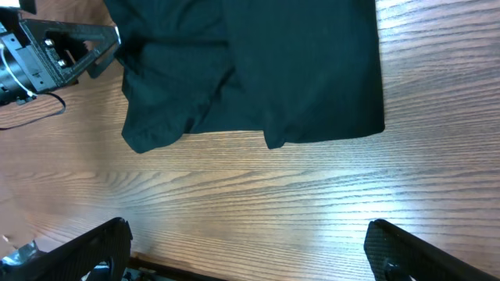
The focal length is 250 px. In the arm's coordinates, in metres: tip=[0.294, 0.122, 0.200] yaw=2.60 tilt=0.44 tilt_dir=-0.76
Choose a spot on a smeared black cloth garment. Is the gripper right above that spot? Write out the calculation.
Smeared black cloth garment: at (240, 65)
Spot straight below the gripper: (326, 117)
Error right in the picture: about -0.092 m
Error up in the picture: about 0.050 m
Picture right, in the arm's axes = (cos(yaw), sin(yaw)) = (cos(2.60), sin(2.60)) = (-0.857, 0.516)
Picture up, in the arm's axes = (-sin(yaw), cos(yaw)) = (-0.516, -0.857)
Move = error right * picture right + error up * picture up = -0.092 * (-0.857, 0.516) + 0.050 * (-0.516, -0.857) = (0.053, -0.090) m
New position = tip + move = (0.294, 0.122) + (0.053, -0.090) = (0.347, 0.032) m
Length of the move = sqrt(0.053^2 + (-0.090)^2) = 0.104 m
Lined up (within 0.02 m)? 0.104 >= 0.02, so no
